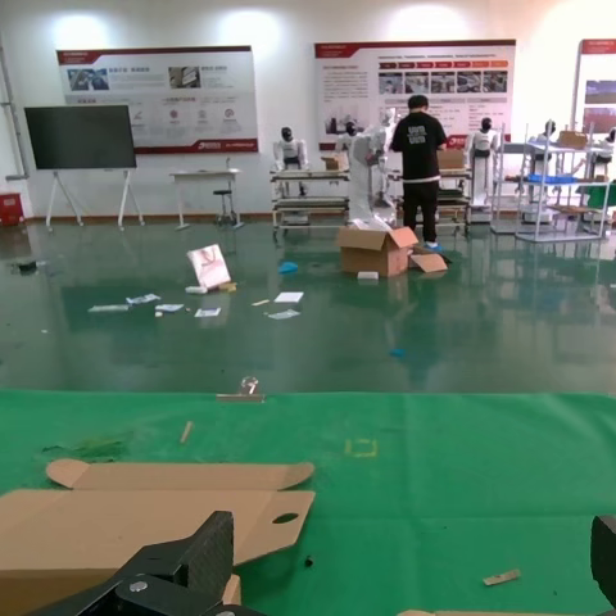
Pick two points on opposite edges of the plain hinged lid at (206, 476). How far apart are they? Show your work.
Physical span ~ 29.7 cm
Edges: (46, 473), (307, 479)
Span in pixels = sqrt((307 - 46)**2 + (479 - 473)**2) = 261 px
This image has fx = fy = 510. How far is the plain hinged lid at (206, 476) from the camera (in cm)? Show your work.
Depth = focal length * physical span / span in pixels = 510 * 29.7 / 261 = 58.0 cm
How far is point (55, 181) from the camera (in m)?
6.88
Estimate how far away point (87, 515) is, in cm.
48.4
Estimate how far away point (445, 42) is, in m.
6.99
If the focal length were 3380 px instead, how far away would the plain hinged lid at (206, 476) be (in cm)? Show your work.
Depth = focal length * physical span / span in pixels = 3380 * 29.7 / 261 = 384.6 cm
